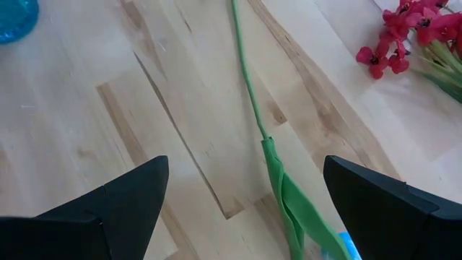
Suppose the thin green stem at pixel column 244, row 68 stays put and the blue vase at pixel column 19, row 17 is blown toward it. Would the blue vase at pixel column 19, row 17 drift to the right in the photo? yes
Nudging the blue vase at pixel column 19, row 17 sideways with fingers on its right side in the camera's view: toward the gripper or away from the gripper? away from the gripper
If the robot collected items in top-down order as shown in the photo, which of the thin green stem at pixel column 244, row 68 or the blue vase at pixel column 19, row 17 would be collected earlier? the blue vase
